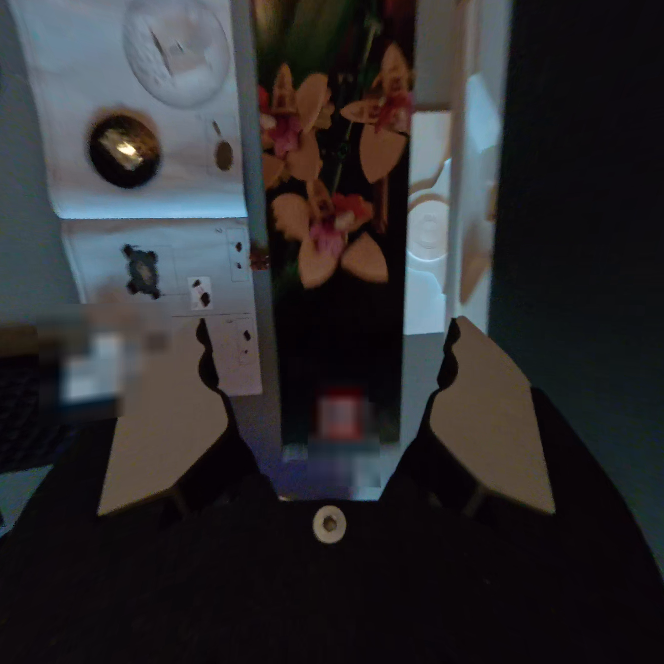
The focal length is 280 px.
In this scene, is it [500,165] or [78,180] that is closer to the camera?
[500,165]

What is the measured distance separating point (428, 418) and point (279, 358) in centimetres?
7.9

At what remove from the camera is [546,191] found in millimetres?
121

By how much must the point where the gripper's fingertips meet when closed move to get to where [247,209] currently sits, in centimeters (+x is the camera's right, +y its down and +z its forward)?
(-8.7, -11.8, 14.7)

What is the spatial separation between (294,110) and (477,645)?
151mm

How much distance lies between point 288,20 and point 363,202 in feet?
0.222

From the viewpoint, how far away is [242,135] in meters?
0.274

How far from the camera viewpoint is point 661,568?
105 mm

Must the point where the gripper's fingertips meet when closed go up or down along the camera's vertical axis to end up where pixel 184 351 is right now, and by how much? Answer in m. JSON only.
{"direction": "down", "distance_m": 0.017}

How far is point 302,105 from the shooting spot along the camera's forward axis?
4.26 inches

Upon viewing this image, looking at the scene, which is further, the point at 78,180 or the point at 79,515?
the point at 78,180

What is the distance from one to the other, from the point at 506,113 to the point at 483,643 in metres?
0.186

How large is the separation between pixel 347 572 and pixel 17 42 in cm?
44.6

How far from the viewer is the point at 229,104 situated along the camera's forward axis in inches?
10.47

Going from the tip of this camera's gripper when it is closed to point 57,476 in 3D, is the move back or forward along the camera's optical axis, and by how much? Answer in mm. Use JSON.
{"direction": "back", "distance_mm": 83}

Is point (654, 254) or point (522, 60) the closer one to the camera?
point (654, 254)

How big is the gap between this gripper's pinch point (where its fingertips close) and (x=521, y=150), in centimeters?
11.6

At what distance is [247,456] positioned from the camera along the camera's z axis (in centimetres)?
34.1

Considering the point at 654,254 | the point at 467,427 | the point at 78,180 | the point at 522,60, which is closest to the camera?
the point at 467,427

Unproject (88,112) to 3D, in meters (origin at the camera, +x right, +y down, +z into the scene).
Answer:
(-0.224, -0.202, 0.256)

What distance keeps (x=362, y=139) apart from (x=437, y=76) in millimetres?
264

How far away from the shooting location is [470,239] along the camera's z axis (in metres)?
0.155

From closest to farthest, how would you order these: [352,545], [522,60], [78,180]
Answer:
[352,545] < [522,60] < [78,180]

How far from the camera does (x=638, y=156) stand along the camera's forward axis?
94 mm

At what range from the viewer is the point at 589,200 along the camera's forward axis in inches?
4.24

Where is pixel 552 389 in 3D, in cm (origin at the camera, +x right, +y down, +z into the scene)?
(10.3, 2.7, 13.1)

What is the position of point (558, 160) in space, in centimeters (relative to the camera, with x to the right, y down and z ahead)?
(9.4, -7.1, 11.5)
